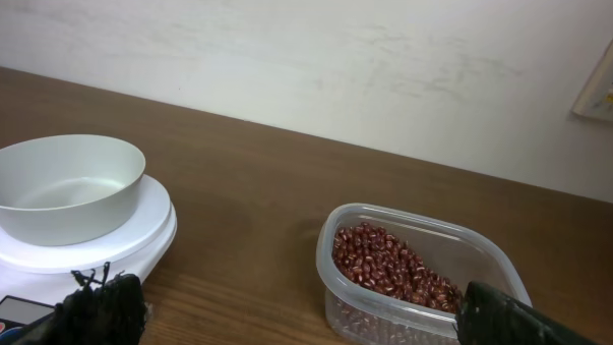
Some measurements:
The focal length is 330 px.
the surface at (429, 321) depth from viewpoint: 9 inches.
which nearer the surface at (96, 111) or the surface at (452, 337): The surface at (452, 337).
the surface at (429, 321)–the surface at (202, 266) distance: 8 inches.
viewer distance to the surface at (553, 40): 20 inches.
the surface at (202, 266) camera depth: 12 inches.
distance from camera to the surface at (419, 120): 23 inches.
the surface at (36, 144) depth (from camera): 12 inches.
